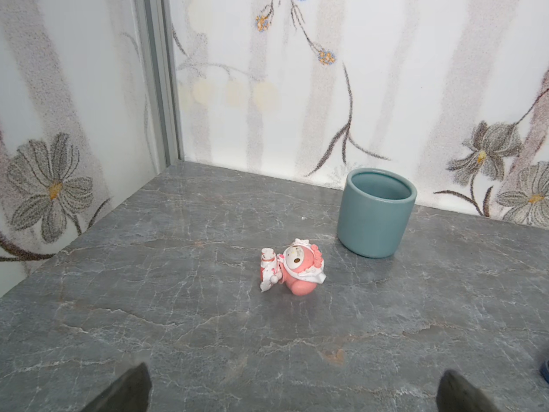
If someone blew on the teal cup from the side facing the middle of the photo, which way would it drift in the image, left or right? Right.
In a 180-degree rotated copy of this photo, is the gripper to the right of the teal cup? Yes.
